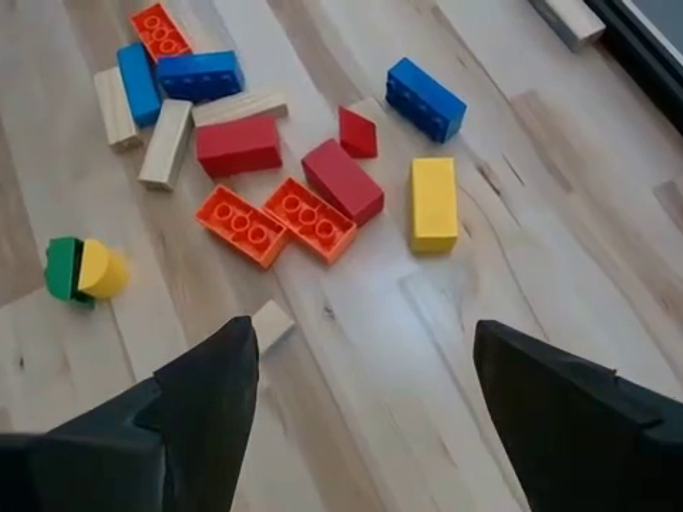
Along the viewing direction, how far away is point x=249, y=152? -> The depth is 34.9cm.
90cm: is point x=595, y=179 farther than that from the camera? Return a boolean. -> false
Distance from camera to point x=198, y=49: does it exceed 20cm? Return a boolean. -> true
